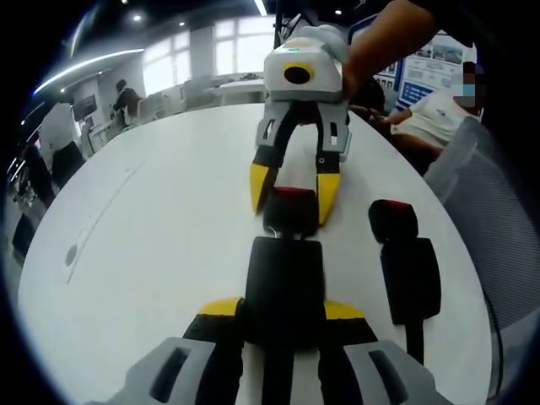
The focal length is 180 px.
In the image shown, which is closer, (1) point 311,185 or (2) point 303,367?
(2) point 303,367

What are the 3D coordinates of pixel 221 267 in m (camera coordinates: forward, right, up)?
(0.147, -0.049, -0.044)

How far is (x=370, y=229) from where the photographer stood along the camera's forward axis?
0.585ft

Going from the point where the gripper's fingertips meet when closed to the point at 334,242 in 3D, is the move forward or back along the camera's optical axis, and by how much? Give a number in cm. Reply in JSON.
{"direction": "forward", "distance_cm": 5.2}

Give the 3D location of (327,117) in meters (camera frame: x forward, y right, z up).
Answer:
(0.162, 0.052, 0.104)

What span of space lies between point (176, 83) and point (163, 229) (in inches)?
193.84

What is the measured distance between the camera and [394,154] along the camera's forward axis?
32.7cm

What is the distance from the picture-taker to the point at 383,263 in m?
0.144

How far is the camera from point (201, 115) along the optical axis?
21.27 inches

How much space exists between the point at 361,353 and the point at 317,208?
0.134 m

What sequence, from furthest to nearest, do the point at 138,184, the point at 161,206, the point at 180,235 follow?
1. the point at 138,184
2. the point at 161,206
3. the point at 180,235

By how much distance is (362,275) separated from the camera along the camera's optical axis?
142 mm

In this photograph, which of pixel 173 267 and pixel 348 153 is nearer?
pixel 173 267

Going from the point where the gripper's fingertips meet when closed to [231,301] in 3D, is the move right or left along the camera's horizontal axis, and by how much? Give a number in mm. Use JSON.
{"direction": "left", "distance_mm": 32}

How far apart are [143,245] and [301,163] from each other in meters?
0.245

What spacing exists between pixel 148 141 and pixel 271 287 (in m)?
0.551

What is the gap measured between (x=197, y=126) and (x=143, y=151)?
17.1 centimetres

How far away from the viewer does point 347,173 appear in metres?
0.253

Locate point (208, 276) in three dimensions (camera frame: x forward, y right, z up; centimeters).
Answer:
(14.0, -5.9, -5.1)

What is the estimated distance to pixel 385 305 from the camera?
4.72 inches

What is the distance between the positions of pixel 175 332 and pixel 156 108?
4716 mm

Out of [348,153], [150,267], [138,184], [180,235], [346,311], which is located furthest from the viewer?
[348,153]

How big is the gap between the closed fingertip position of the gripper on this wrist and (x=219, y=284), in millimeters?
55

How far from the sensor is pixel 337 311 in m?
0.088

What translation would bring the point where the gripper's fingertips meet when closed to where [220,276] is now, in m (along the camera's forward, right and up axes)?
(0.025, -0.052, 0.008)

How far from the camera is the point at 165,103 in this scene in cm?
294.1

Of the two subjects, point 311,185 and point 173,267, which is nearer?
point 173,267
